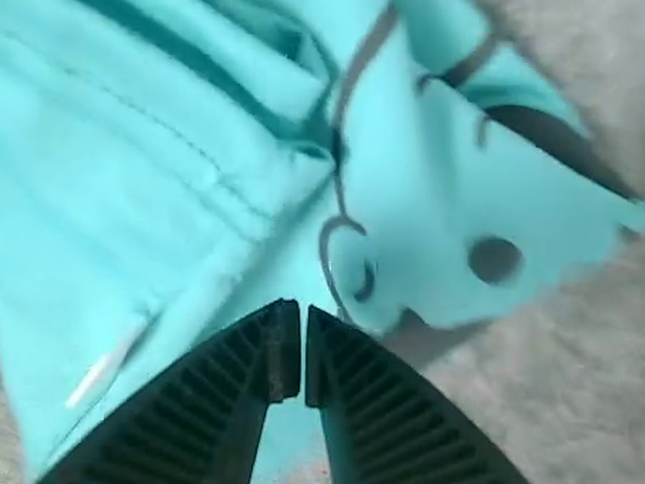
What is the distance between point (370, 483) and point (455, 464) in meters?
0.01

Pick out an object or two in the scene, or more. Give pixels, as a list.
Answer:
- teal shirt [88,132]

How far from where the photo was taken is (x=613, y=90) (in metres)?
0.14

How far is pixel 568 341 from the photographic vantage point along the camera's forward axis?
0.17 meters

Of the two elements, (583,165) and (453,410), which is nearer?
(453,410)

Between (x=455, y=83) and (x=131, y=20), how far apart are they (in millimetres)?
67

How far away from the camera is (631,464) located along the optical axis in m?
0.19

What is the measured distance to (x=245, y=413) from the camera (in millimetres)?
102

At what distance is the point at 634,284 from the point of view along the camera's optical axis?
16.1cm

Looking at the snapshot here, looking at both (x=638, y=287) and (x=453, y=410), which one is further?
(x=638, y=287)

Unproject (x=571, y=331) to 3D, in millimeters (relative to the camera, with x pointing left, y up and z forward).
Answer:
(-66, -24, 169)

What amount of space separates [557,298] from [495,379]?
0.03 meters

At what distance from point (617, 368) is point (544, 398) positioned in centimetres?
2.1

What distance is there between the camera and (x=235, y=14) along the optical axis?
0.12 metres

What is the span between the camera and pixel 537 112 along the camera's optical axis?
137 mm

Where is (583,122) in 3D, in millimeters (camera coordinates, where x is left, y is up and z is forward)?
(-59, 27, 142)

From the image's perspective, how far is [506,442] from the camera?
188 mm

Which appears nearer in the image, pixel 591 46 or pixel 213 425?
pixel 213 425
